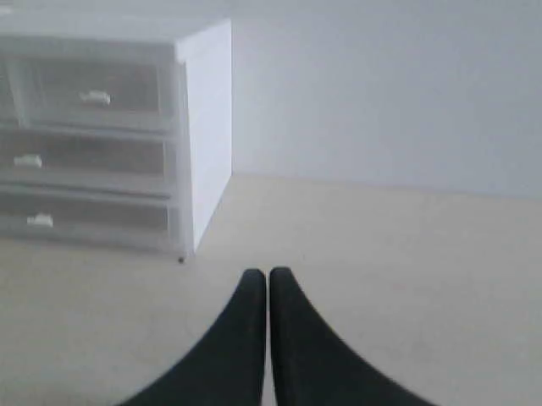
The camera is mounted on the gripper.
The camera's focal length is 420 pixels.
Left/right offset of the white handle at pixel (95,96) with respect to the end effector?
Something like 17.4cm to the left.
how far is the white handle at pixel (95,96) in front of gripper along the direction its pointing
Approx. 33.4cm.
